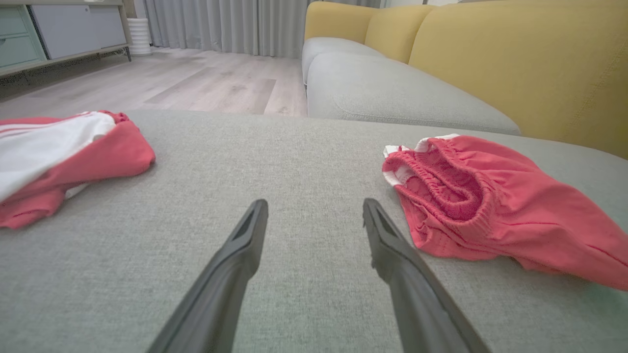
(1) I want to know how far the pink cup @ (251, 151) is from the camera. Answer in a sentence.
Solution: I can't answer that: there isn't a pink cup in the photo.
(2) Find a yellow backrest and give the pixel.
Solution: (515, 59)
